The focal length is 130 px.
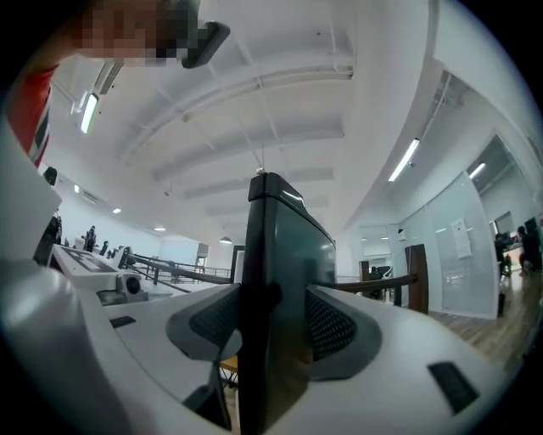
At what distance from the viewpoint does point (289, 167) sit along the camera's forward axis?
3497 mm

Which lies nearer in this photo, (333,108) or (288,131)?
(333,108)

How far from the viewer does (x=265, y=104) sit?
5.936 ft

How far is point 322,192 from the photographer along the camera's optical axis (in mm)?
4367

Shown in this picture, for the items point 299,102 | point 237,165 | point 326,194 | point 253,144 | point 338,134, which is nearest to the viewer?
point 299,102

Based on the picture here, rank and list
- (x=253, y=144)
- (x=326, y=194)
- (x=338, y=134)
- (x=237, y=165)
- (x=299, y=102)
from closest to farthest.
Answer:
(x=299, y=102)
(x=338, y=134)
(x=253, y=144)
(x=237, y=165)
(x=326, y=194)

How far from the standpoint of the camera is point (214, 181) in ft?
13.548

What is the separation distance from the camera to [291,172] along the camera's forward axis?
3.697 m

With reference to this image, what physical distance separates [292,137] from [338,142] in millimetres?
1038

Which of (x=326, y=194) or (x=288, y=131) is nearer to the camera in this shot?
(x=288, y=131)

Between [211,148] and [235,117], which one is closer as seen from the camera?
[235,117]

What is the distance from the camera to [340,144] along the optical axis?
248.0 centimetres

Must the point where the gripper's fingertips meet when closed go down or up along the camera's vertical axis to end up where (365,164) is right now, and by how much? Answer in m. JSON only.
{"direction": "up", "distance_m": 0.855}

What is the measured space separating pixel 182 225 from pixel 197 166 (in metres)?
3.815

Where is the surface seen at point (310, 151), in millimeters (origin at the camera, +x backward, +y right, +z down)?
(-2904, 953, -1671)

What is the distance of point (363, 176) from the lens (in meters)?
1.685

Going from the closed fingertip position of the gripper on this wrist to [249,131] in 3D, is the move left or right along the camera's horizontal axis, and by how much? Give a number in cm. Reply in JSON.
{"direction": "left", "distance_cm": 46.0}

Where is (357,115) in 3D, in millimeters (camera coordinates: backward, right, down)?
(-1404, 1291, -1549)

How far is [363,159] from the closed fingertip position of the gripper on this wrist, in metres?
2.236

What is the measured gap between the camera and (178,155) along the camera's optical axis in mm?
2869

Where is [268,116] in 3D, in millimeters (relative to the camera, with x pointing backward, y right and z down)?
(-2036, -59, -1915)

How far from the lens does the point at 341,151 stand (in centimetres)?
251.1

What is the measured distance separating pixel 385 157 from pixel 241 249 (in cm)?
168.4

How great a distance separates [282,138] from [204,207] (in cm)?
489.9

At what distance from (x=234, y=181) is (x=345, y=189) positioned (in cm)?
333.2

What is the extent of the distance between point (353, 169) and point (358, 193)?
475 mm

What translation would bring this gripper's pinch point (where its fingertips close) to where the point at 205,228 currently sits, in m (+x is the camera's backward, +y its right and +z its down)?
(-6.215, -3.468, 0.474)
